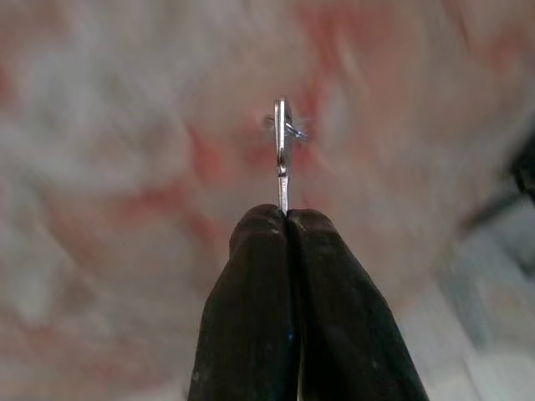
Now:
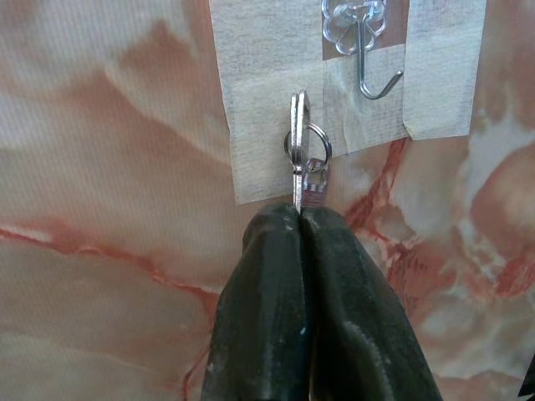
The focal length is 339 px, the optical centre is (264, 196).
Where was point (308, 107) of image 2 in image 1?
moved
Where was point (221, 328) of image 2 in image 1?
on the gripper
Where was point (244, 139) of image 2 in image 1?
moved
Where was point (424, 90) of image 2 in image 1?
out of view
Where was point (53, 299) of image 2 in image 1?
out of view
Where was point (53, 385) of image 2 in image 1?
out of view
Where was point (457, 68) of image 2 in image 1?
out of view
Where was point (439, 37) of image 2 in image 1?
out of view
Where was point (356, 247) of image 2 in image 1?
on the gripper
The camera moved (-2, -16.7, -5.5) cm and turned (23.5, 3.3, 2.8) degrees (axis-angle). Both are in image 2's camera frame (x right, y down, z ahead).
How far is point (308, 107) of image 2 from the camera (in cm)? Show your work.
In image 1: it moved, so can't triangulate
Depth ≈ 10.9 cm
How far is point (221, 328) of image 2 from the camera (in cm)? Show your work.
In image 1: it moves with the camera, so can't triangulate
Depth ≈ 6.1 cm
